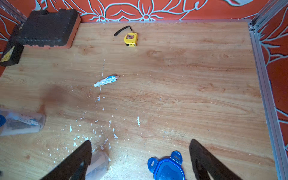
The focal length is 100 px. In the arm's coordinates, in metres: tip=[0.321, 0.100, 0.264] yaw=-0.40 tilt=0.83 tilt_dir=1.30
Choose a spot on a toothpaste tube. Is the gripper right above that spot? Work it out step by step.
Toothpaste tube: pixel (106, 81)
Where the gripper would land: (152, 133)
Error right in the image ~ -0.171 m
Error up in the image ~ 0.172 m
Image right, in the arm's axes = (cos(yaw), sin(yaw)) = (cos(-0.40), sin(-0.40)) = (0.921, -0.389)
Image up, in the arm's axes = (-sin(yaw), cos(yaw)) = (0.389, 0.921)
Move = error right * image right + error up * image up = -0.171 * (0.921, -0.389) + 0.172 * (0.389, 0.921) = (-0.091, 0.225) m
New position = tip + move = (0.321, 0.100) + (-0.091, 0.225) = (0.230, 0.325) m
Distance to move = sqrt((-0.091)**2 + 0.225**2) = 0.243 m
Lined up (within 0.02 m)? 0.243 >= 0.02, so no
